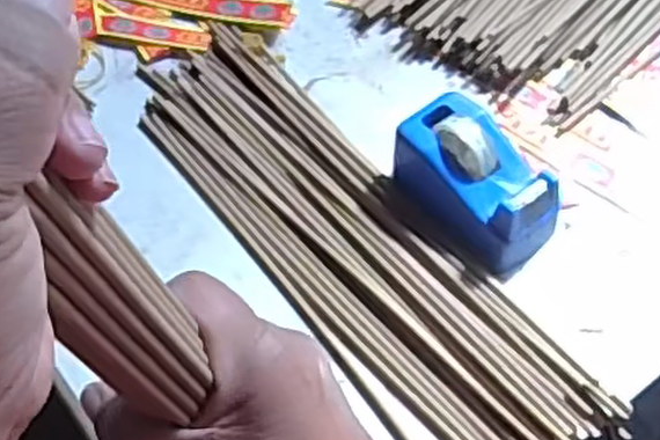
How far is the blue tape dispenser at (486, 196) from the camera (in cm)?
51.3
